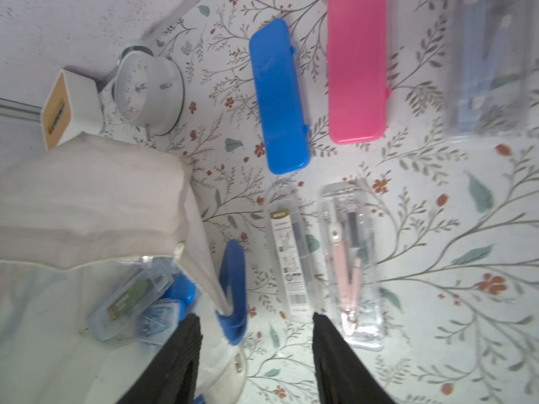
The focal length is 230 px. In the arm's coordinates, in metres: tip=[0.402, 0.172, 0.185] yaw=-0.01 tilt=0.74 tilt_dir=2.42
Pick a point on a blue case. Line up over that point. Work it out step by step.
Blue case: pixel (271, 48)
Where the gripper would land: (350, 252)
Error right in the picture ≈ -0.085 m
Error up in the picture ≈ 0.214 m
Picture right, in the arm's axes = (cos(yaw), sin(yaw)) = (cos(-0.01), sin(-0.01)) = (1.000, -0.010)
Picture up, in the arm's axes = (-sin(yaw), cos(yaw)) = (0.010, 1.000)
Move = error right · picture right + error up · picture up = -0.085 · (1.000, -0.010) + 0.214 · (0.010, 1.000) = (-0.083, 0.215) m
Target = tip + move = (0.402, 0.172) + (-0.083, 0.215) = (0.319, 0.387) m
Length of the move = √((-0.083)² + 0.215²) = 0.230 m
Lined up already (within 0.02 m)? 0.230 ≥ 0.02, so no
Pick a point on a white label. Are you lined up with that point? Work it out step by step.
White label: pixel (280, 218)
Where the gripper would land: (350, 252)
Error right in the picture ≈ -0.071 m
Error up in the picture ≈ 0.031 m
Picture right, in the arm's axes = (cos(yaw), sin(yaw)) = (cos(-0.01), sin(-0.01)) = (1.000, -0.010)
Picture up, in the arm's axes = (-sin(yaw), cos(yaw)) = (0.010, 1.000)
Move = error right · picture right + error up · picture up = -0.071 · (1.000, -0.010) + 0.031 · (0.010, 1.000) = (-0.071, 0.032) m
Target = tip + move = (0.402, 0.172) + (-0.071, 0.032) = (0.331, 0.204) m
Length of the move = √((-0.071)² + 0.032²) = 0.078 m
Lined up (within 0.02 m)? 0.078 ≥ 0.02, so no
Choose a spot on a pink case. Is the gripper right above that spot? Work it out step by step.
Pink case: pixel (357, 48)
Where the gripper would land: (350, 252)
Error right in the picture ≈ 0.008 m
Error up in the picture ≈ 0.185 m
Picture right, in the arm's axes = (cos(yaw), sin(yaw)) = (cos(-0.01), sin(-0.01)) = (1.000, -0.010)
Picture up, in the arm's axes = (-sin(yaw), cos(yaw)) = (0.010, 1.000)
Move = error right · picture right + error up · picture up = 0.008 · (1.000, -0.010) + 0.185 · (0.010, 1.000) = (0.010, 0.185) m
Target = tip + move = (0.402, 0.172) + (0.010, 0.185) = (0.412, 0.357) m
Length of the move = √(0.010² + 0.185²) = 0.185 m
Lined up (within 0.02 m)? 0.185 ≥ 0.02, so no
